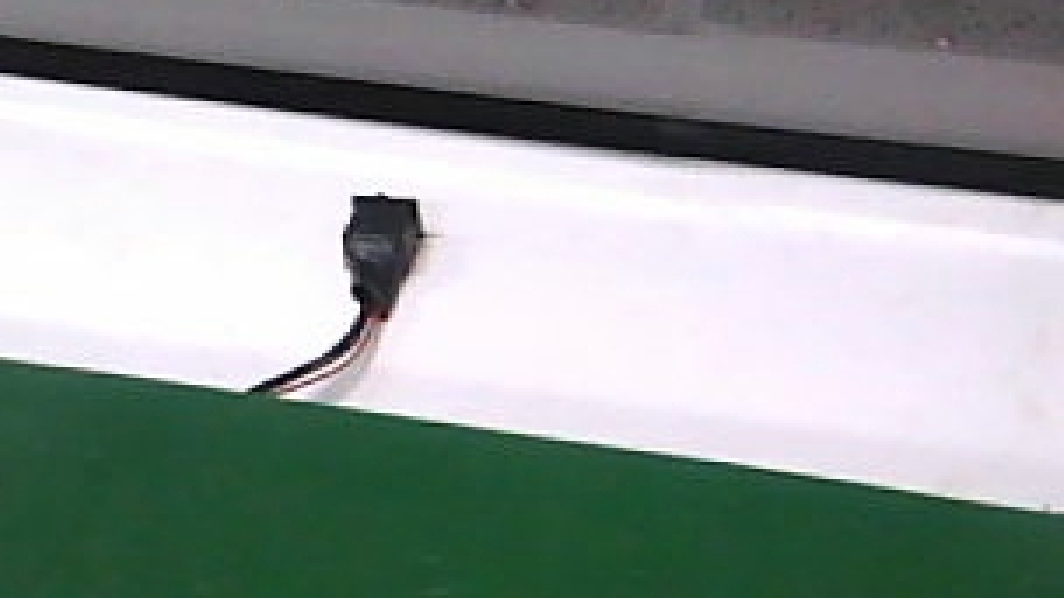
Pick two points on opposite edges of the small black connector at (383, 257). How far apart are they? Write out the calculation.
True span ≈ 3.6 cm
Edges: (383, 197), (383, 316)
Span in the image = 316 − 197 = 119 px
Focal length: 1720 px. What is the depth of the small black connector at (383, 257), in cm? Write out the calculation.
Depth = focal length × true span / span in the image = 1720 × 3.6 / 119 = 52.0 cm
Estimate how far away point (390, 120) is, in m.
0.563
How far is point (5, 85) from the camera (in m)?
0.593
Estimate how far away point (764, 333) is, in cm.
48.7
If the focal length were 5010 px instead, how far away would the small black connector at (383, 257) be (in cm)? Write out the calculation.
Depth = focal length × true span / span in the image = 5010 × 3.6 / 119 = 151.6 cm
